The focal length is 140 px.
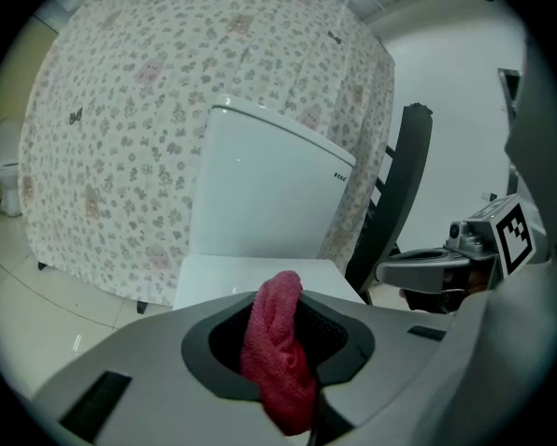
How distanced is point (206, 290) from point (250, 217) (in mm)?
154

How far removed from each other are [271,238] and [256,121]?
0.240m

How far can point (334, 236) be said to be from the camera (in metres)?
0.801

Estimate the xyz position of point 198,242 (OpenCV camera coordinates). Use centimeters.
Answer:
(-16.0, 4.0, 25.9)

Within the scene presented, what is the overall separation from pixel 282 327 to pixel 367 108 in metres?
0.936

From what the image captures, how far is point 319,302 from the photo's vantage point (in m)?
0.083

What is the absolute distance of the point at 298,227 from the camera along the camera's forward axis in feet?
1.110

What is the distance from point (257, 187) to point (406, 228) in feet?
7.462

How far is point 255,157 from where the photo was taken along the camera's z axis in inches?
9.23

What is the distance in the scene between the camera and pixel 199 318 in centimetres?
5.8

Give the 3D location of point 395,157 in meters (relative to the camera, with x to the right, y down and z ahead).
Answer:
(0.678, -0.371, 0.626)

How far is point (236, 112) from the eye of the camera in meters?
0.192

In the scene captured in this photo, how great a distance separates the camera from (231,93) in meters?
0.332

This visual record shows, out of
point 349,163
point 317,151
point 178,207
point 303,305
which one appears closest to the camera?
point 303,305

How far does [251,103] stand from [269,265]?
0.301 m

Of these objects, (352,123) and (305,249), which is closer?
(305,249)

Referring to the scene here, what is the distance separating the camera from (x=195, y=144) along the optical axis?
14.05 inches

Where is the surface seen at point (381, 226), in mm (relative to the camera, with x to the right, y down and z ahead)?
(593, 26, 706)

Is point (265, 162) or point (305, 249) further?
point (305, 249)

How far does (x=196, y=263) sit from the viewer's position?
0.694 ft

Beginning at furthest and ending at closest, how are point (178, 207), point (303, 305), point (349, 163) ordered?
point (178, 207), point (349, 163), point (303, 305)

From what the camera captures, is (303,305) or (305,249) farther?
(305,249)

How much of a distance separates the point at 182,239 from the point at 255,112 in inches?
18.31
